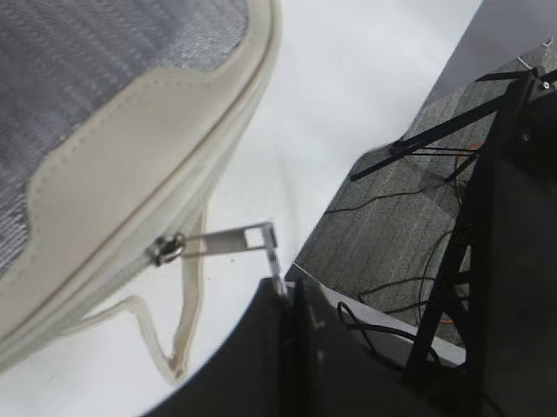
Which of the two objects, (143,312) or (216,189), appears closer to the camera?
(143,312)

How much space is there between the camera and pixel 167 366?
0.244m

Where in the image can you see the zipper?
[166,248]

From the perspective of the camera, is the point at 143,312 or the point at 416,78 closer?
the point at 143,312

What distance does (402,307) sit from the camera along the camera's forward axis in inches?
47.61

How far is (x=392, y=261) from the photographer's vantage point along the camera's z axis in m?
1.230

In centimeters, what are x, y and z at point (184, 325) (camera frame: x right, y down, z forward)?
(-5.6, 7.8, 25.6)

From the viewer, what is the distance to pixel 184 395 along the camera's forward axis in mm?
66

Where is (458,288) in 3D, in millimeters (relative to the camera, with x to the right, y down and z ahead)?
(151, 79, 362)

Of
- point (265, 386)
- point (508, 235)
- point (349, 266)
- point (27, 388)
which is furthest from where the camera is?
point (349, 266)

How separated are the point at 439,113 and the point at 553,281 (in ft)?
3.501

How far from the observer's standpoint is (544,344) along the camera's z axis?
0.341 meters

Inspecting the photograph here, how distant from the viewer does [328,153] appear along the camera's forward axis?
0.326 metres

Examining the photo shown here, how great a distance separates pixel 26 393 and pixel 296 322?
18.4cm

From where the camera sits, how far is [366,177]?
1.245 metres

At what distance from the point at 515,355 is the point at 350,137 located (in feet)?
0.706

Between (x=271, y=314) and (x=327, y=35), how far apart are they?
0.299 m

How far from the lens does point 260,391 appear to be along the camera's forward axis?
0.221 ft
